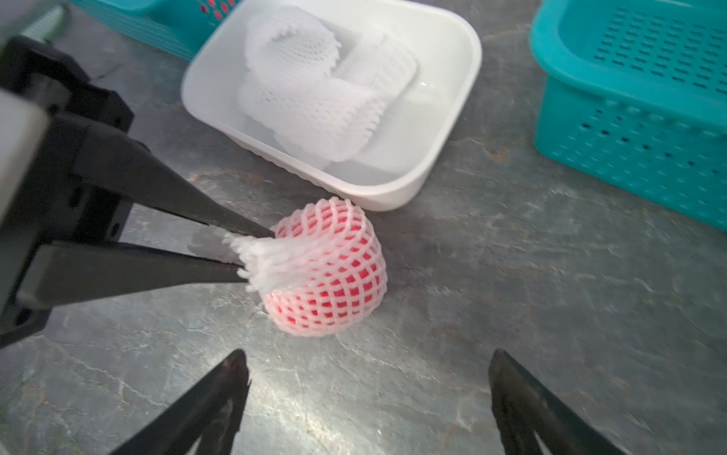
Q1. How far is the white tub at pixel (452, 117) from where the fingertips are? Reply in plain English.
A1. Looks like 155 millimetres.

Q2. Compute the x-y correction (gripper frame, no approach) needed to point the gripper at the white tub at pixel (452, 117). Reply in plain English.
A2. It's 59 millimetres right and 68 millimetres up.

